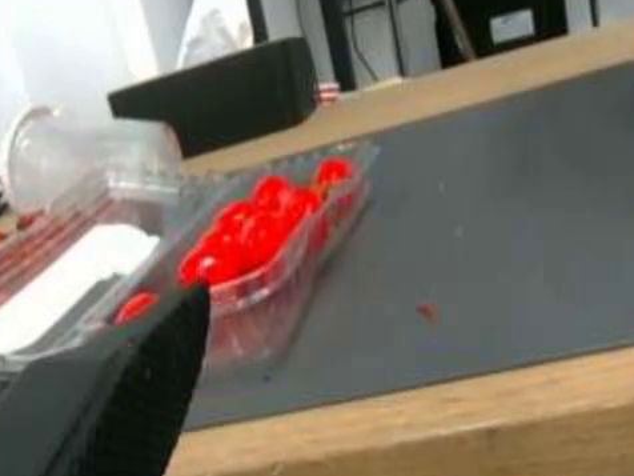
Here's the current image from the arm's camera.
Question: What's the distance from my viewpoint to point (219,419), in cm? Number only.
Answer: 25.9

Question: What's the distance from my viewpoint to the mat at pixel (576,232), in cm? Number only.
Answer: 28.7

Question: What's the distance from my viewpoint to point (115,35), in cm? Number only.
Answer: 89.3

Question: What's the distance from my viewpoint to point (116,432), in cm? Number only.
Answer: 9.1

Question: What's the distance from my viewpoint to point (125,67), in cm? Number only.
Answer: 90.1

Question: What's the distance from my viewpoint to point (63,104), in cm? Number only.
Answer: 94.0

